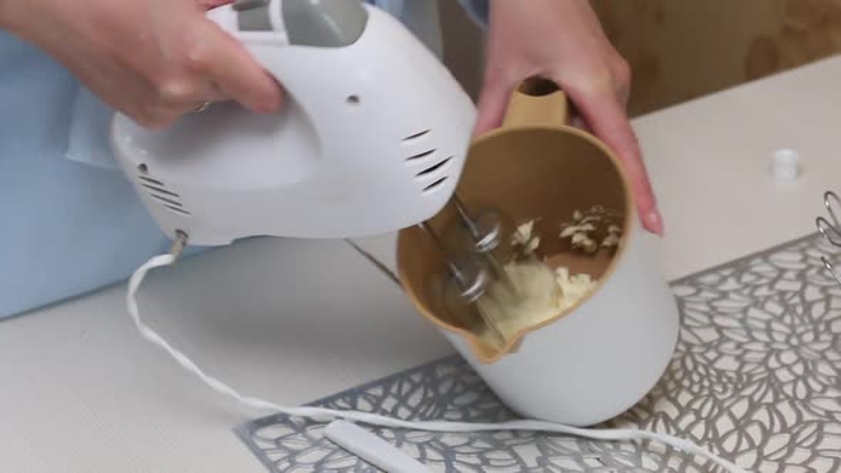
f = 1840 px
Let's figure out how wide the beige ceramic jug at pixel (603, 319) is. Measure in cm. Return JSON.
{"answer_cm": 13.2}
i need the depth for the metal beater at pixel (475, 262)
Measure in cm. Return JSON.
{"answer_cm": 100.4}
